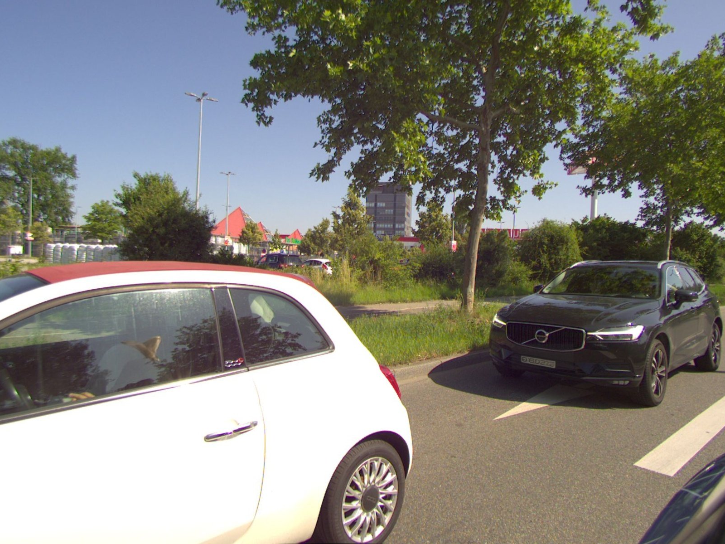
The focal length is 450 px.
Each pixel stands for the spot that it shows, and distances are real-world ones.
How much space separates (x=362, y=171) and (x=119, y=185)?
2713cm

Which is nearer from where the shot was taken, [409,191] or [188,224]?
[409,191]

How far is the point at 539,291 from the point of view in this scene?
6.91m

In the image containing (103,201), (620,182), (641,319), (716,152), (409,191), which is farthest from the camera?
(103,201)

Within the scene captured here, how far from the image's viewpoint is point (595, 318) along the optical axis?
5.17 metres

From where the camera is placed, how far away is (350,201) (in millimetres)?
28207

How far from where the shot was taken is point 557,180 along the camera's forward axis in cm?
1223

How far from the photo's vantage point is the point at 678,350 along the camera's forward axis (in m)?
5.79

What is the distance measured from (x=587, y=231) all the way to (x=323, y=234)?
2447 centimetres

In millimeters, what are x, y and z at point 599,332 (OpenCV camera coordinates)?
(2541, 632, 5031)

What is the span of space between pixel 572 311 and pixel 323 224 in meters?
43.2

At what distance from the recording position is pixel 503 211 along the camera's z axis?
13.0 metres

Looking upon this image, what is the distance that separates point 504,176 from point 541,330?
793 cm

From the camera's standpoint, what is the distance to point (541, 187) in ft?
40.7

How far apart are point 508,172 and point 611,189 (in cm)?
1301

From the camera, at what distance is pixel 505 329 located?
5.73 m

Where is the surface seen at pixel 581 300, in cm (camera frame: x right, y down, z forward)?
(270, 34, 578)

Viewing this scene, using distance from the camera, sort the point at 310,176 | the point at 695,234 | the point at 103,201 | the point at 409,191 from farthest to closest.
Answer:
1. the point at 103,201
2. the point at 695,234
3. the point at 409,191
4. the point at 310,176

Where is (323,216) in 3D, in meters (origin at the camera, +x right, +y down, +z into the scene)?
(-4.26, -5.67, 47.97)

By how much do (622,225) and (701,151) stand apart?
19172 mm

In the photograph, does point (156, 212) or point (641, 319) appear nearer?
point (641, 319)

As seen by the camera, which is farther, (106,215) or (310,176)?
(106,215)

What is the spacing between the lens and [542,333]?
5418 millimetres
